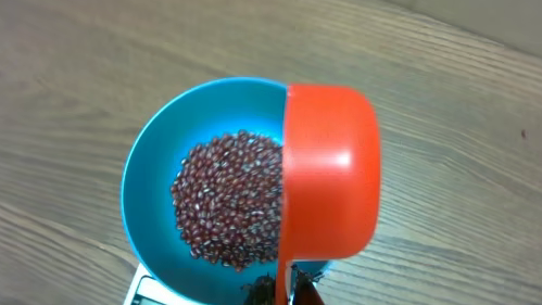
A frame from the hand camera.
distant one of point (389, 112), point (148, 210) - point (389, 112)
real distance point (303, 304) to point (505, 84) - 0.420 m
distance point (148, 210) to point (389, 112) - 0.259 m
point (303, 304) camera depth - 0.073 m
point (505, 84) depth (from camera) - 0.385 m
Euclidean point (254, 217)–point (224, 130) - 0.083 m
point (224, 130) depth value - 0.316 m
